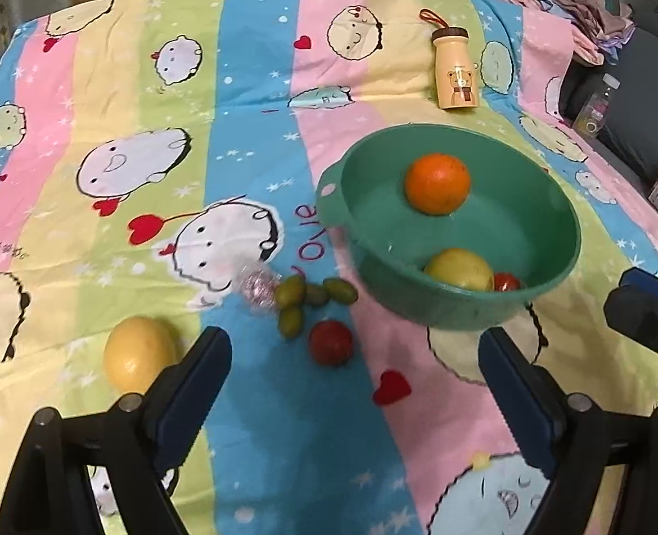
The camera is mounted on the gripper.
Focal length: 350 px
Is the spot at [630, 383] further away from the camera than the spot at [393, 8]? no
The spot at [572, 448] — depth? Tell me briefly. It's 2.1 in away.
How far would I have to move to get from the spot at [393, 8] to the spot at [630, 383] in a straight line? Tell me briefly. That's roughly 24.3 in.
please estimate depth for the spot at [418, 296]
Tell me briefly. Maybe 8.4 in.
distance camera the spot at [456, 213]
Tell me briefly. Roughly 13.4 in from the viewpoint.
